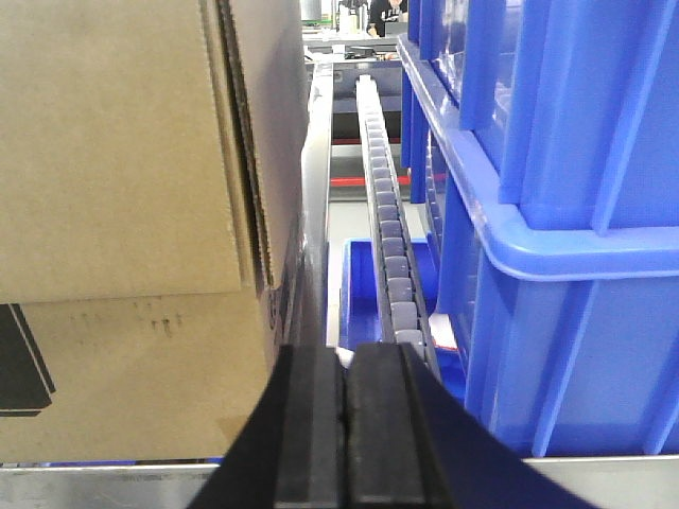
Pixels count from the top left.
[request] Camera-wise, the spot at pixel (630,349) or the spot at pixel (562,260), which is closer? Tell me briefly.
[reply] The spot at pixel (562,260) is nearer the lens.
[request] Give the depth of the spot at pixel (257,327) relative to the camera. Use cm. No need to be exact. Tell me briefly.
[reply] Maybe 26 cm.
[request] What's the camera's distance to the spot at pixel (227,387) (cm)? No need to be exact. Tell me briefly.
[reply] Around 28 cm.
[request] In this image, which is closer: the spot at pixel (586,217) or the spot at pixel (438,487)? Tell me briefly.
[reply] The spot at pixel (438,487) is closer to the camera.
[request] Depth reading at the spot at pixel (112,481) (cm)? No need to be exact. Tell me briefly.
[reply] Maybe 32 cm.
